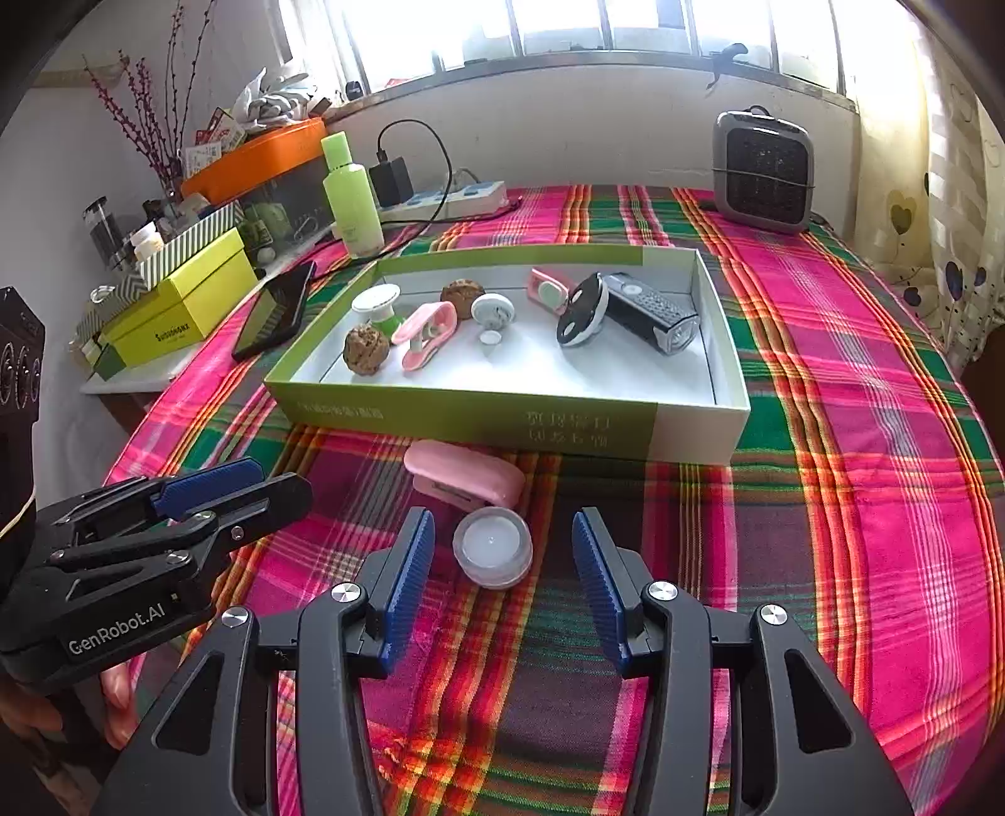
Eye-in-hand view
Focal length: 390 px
in the photo, does the white lid have to go down or up to get to the shallow green-walled cardboard box at (502, 415)?
A) down B) up

B

Robot gripper fingers open to 63 millimeters: is the white lid too wide to fit between them?
A) No B) Yes

A

the move from the pink plastic stapler at (464, 479) to the shallow green-walled cardboard box at (502, 415) in camera left/right, up/down, forward/back?
A) right: 14 millimeters, up: 24 millimeters and forward: 15 millimeters B) right: 14 millimeters, down: 24 millimeters and forward: 15 millimeters

A

